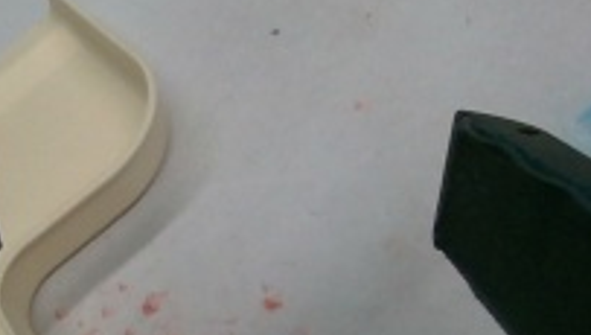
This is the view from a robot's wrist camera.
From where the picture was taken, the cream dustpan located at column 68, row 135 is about 0.201 metres away.
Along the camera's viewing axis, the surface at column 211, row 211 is 0.177 metres out.
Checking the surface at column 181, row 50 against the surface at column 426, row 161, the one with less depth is the surface at column 426, row 161.
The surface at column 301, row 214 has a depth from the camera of 0.173 metres.
